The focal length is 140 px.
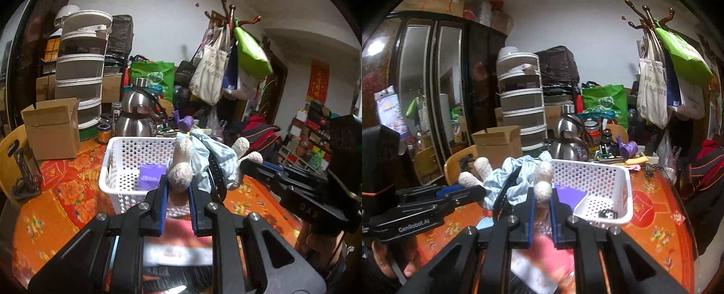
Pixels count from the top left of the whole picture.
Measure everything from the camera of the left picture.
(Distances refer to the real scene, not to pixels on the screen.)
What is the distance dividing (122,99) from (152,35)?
1159mm

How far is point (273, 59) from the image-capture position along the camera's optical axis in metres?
1.793

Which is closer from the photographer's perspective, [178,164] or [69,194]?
[178,164]

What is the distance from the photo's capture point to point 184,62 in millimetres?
1325

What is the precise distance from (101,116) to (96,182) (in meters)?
0.320

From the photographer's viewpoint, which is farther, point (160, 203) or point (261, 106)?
point (261, 106)

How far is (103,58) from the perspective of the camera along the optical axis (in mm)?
478

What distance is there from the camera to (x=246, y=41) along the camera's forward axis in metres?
0.600

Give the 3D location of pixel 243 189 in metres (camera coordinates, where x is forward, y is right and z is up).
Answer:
(0.446, 0.243, -0.169)

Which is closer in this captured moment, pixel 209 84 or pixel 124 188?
pixel 124 188

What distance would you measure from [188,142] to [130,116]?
1.329 ft

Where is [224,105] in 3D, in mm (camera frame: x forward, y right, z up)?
(1091, 398, 315)

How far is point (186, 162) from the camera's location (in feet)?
0.377

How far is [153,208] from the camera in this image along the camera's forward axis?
80 millimetres

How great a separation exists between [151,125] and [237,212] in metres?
0.418

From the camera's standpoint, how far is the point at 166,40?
119.7 cm

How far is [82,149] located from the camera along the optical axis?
1.561 ft
